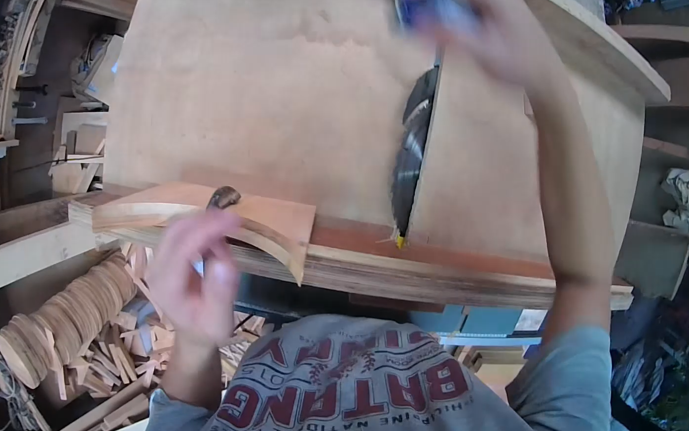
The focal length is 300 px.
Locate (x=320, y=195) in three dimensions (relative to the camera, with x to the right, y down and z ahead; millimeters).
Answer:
(-38, -33, 490)

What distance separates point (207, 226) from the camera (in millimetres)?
190

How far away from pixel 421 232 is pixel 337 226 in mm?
147

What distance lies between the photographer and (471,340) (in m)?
0.623

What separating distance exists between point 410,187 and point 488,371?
828 mm

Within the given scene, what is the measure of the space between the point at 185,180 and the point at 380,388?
44.3 centimetres

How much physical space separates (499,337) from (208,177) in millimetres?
730

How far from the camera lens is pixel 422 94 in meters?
0.457

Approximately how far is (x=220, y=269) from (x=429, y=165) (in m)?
0.393

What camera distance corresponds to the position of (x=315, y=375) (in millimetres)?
343

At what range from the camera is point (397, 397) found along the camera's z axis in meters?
0.268

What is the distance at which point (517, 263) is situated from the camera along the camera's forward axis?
488mm

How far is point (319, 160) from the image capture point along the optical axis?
0.475 metres

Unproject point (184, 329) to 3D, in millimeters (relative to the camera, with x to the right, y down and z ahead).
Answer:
(-123, 90, 201)

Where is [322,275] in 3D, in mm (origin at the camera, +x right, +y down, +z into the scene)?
(-30, 82, 410)

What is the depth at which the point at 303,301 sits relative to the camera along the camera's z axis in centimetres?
54.9

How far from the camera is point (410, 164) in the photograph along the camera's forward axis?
1.581ft
